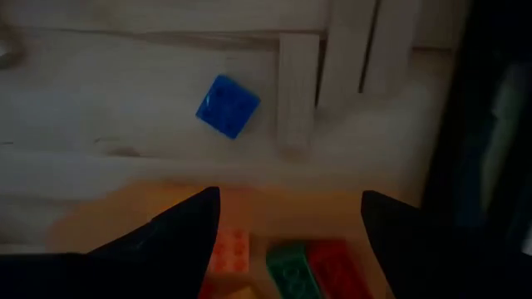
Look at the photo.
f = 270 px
Input: For alignment with the small blue brick at [226, 105], is a rightward move of the end effector required?
Output: Nope
Input: How far should the fingers shift up or down, in the wrist frame, to be in line with the small blue brick at [226, 105]?
Output: Up 2.1 cm
Input: What is the depth gap between the gripper fingertips and the small blue brick at [226, 105], along the approach direction only?
Output: 8.1 cm
